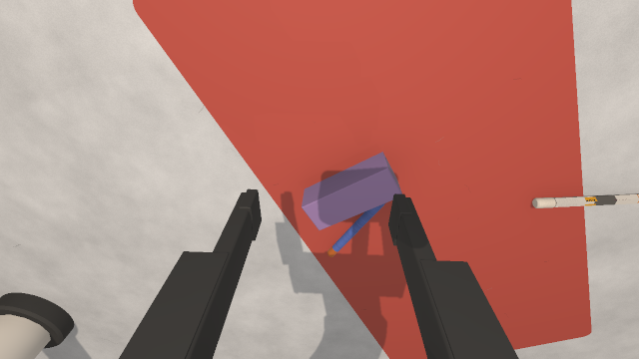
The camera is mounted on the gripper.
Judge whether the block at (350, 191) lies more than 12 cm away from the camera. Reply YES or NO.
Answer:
YES
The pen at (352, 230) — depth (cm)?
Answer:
25.3 cm from the camera.
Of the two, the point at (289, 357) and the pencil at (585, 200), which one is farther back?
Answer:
Farther: the point at (289, 357)
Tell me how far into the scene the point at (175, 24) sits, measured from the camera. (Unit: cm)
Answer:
It's about 17.9 cm away.
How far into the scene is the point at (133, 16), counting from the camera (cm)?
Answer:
That's 17.9 cm.
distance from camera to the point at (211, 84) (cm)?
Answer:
Depth: 19.8 cm.
